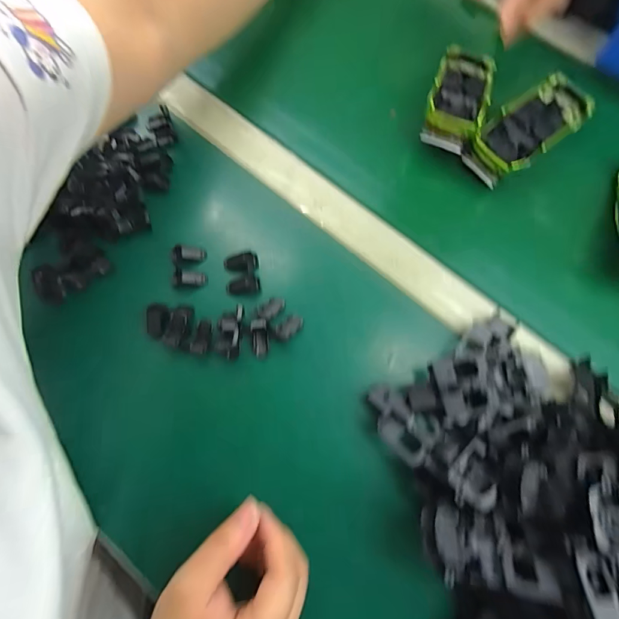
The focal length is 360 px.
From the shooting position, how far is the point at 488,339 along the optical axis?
0.282m

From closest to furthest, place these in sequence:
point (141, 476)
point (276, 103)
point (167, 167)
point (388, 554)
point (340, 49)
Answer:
point (388, 554), point (141, 476), point (167, 167), point (340, 49), point (276, 103)

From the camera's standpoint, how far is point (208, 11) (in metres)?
0.306

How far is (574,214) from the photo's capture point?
341 millimetres

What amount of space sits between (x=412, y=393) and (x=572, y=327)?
194 mm

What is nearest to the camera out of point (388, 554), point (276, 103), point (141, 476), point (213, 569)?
point (213, 569)

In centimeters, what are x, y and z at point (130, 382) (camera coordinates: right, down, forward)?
(-16.2, 6.6, 32.4)

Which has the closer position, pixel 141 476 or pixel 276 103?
pixel 141 476

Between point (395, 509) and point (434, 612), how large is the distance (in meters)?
0.065

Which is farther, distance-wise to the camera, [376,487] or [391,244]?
[391,244]

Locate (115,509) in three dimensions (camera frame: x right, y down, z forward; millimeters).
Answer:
(-156, 161, 288)

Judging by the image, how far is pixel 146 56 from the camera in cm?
27.2

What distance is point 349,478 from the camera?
291 millimetres

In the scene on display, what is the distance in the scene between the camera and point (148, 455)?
12.33 inches

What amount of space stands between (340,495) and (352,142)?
23.90 inches

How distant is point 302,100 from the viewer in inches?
25.14

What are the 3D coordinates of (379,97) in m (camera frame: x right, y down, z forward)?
(0.120, -0.361, 0.611)

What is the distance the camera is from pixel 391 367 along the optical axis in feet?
1.127

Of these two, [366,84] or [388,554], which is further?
[366,84]

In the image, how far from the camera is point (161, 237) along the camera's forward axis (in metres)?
0.346

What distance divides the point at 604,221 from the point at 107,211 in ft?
1.482

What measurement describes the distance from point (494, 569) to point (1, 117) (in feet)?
1.252

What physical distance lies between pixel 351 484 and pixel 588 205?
0.336m
